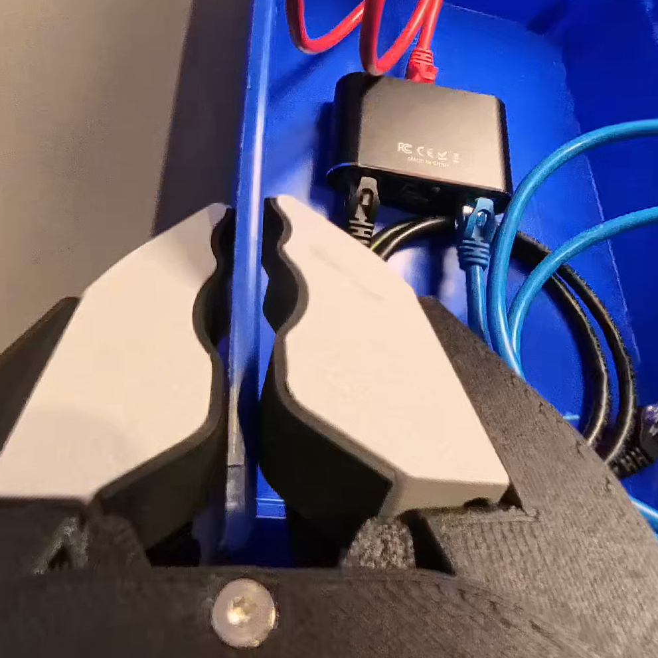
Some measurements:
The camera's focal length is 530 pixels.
[request] Given the surface at column 141, row 421 and the surface at column 587, row 269, return the one closer to the camera.
[reply] The surface at column 141, row 421.
[request] Is the camera more than 6in away from the surface at column 564, row 222? Answer yes or no.
[reply] Yes.
[request] For this image, determine the depth of the surface at column 16, row 497. I need it in inches.
[reply] 2.5in.
[request] Does the surface at column 481, row 153 lie farther from the camera than the surface at column 275, row 386? Answer yes or no.
[reply] Yes.
